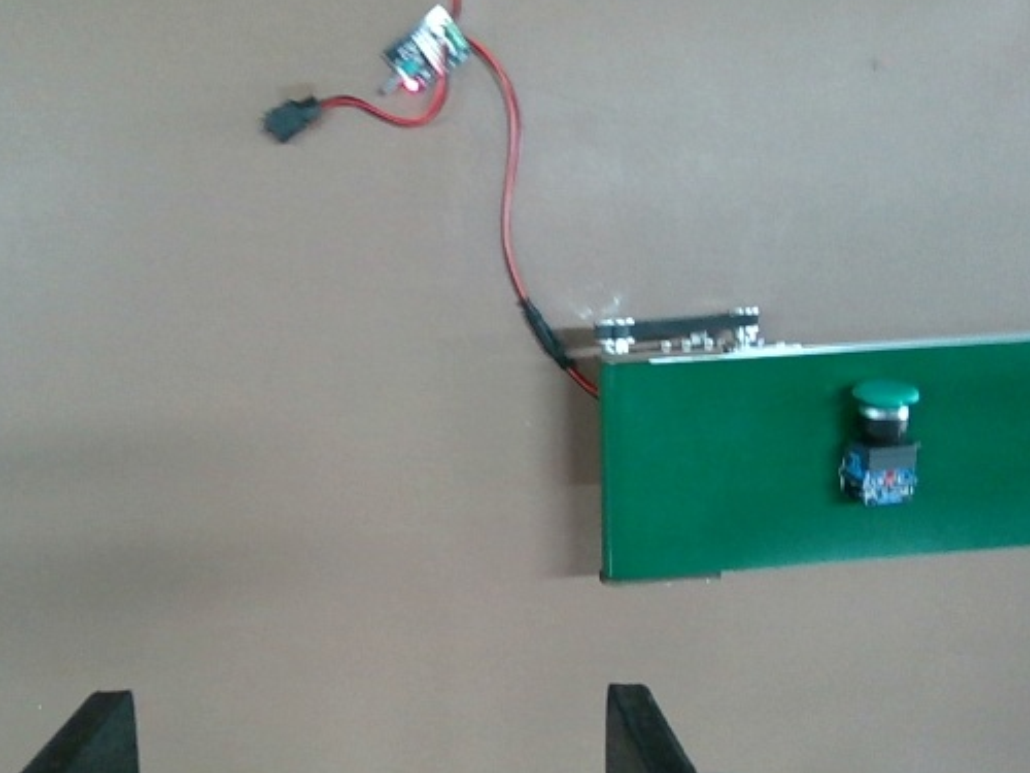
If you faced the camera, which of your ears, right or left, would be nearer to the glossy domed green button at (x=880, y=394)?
left
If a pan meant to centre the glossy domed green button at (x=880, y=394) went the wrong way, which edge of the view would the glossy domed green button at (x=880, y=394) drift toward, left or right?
right
